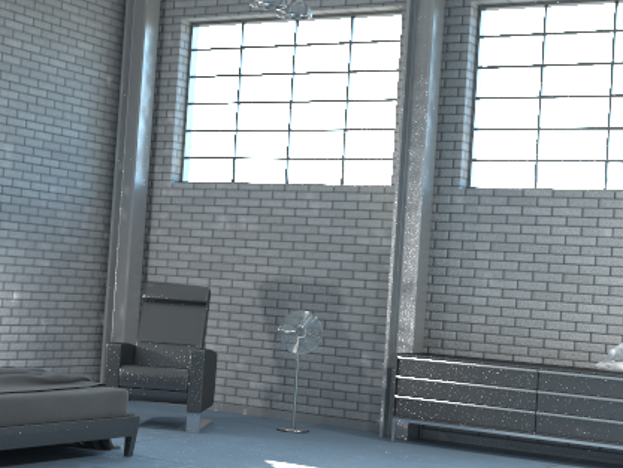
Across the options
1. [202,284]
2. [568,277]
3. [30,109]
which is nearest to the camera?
[568,277]

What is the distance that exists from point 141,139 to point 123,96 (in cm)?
45

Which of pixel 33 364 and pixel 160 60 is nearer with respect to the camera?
pixel 33 364

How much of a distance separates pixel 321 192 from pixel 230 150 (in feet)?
3.77

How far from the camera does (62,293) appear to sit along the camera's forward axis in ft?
37.7

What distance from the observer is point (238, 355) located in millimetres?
11543

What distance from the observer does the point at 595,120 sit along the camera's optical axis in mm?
10381

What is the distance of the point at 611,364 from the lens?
9676mm

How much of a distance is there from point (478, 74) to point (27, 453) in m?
4.93

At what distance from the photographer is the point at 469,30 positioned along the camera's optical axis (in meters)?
10.7

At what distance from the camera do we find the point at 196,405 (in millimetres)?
9810

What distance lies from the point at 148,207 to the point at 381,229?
2.37m

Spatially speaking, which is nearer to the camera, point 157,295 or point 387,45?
point 157,295

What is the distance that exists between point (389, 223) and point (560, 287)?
152 cm

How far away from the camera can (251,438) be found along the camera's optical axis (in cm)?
974

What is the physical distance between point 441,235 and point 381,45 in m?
1.76

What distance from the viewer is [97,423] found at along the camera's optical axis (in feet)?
26.0

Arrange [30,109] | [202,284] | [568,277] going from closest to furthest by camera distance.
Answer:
[568,277] → [30,109] → [202,284]

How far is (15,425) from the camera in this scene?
24.1 ft

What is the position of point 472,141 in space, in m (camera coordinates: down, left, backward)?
(-0.74, -1.29, -10.80)

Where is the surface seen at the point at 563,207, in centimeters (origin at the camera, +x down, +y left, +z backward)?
(-20, -191, -1024)

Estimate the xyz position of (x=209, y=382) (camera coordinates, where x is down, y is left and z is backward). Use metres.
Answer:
(1.14, 0.78, -10.16)
